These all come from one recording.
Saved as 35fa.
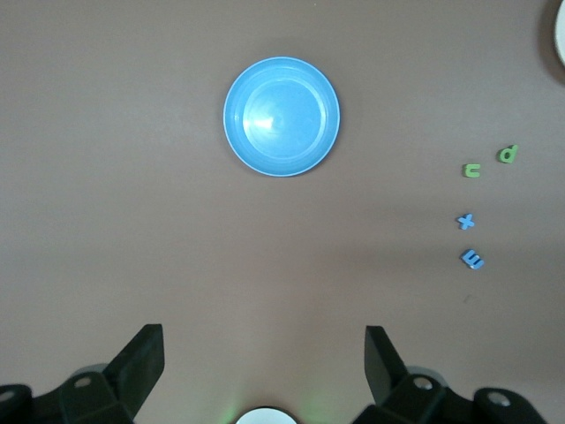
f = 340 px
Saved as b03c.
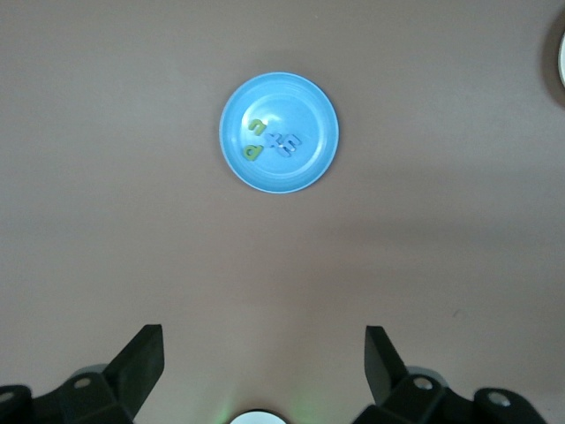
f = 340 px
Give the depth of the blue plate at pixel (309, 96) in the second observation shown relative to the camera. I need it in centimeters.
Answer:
57.2 centimetres.
